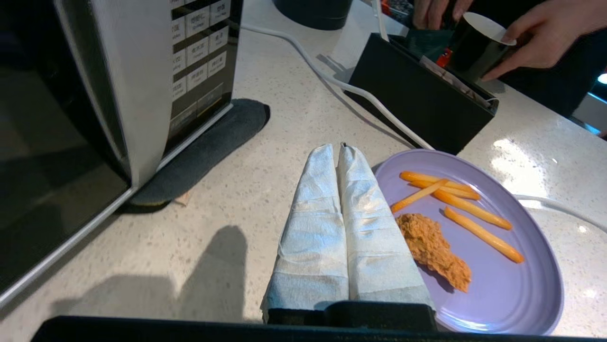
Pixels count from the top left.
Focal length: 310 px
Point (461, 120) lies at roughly 349 mm from the camera.
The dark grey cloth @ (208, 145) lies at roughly 281 mm from the camera.
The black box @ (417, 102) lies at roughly 370 mm from the camera.
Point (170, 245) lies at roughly 239 mm from the camera.
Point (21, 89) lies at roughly 117 mm from the camera.
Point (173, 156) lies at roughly 253 mm from the camera.
